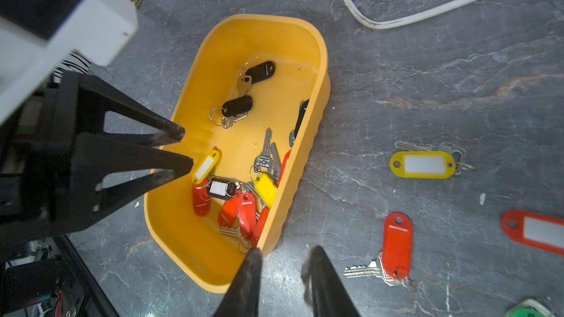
does the gripper's pointing line pass within 5 centimeters of the yellow-tagged key at x=421, y=164
(A) No
(B) Yes
A
what sideways move puts the gripper in line with the red-tagged key at x=397, y=246?
(A) 9 centimeters to the left
(B) 9 centimeters to the right
B
Tell me the distance from the camera to the red-tagged key at x=397, y=246.
(A) 5 centimeters
(B) 18 centimeters
(C) 3 centimeters
(D) 10 centimeters
B
